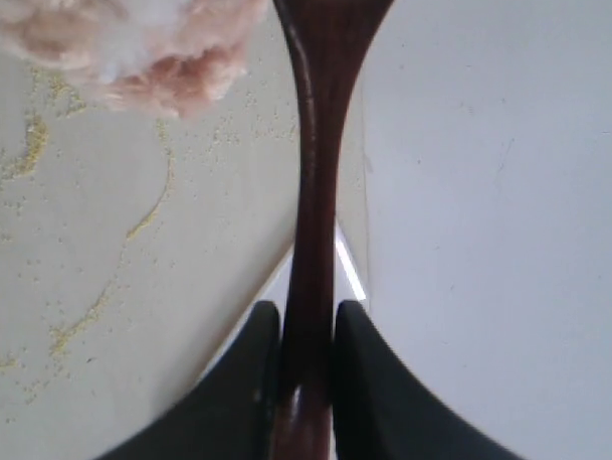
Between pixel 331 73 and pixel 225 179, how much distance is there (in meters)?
0.294

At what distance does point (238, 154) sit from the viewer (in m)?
0.396

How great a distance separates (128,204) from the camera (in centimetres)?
32.5

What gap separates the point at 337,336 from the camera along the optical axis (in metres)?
0.103

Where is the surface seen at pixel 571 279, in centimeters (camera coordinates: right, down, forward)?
(24.9, 4.6, 47.0)

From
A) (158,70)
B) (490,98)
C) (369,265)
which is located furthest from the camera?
(369,265)

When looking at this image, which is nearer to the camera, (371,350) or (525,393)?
(371,350)

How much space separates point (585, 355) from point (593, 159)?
7.89 inches

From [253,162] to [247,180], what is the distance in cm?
1.6

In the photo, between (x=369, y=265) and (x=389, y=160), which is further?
(x=369, y=265)

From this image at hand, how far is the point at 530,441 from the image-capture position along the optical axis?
0.581 meters

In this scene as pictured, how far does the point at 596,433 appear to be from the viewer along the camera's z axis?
520mm

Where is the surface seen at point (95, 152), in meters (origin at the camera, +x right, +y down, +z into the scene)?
(-0.126, -0.047, 0.299)

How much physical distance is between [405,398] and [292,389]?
0.102 feet

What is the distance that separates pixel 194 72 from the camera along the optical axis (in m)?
0.166

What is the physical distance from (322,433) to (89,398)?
27.9 centimetres

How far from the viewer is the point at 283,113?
0.430 m

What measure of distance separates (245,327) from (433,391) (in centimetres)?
60.2

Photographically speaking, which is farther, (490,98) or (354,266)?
(354,266)

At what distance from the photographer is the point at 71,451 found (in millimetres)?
331

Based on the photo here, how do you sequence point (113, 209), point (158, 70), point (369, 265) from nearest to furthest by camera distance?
1. point (158, 70)
2. point (113, 209)
3. point (369, 265)

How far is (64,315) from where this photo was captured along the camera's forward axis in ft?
1.005

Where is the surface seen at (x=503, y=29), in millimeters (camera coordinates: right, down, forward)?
(168, -169, 414)
